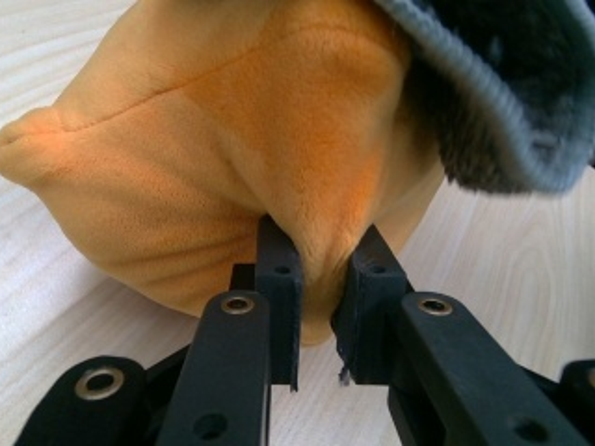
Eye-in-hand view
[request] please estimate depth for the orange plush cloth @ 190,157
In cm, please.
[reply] Around 10.5 centimetres
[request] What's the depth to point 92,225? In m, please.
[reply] Around 0.094 metres
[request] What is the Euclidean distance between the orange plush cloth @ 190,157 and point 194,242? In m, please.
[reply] Around 0.023 metres
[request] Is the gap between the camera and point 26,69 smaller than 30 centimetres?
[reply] Yep
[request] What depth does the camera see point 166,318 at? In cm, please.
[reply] Around 15.6 centimetres
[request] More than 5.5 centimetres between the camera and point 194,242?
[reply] Yep
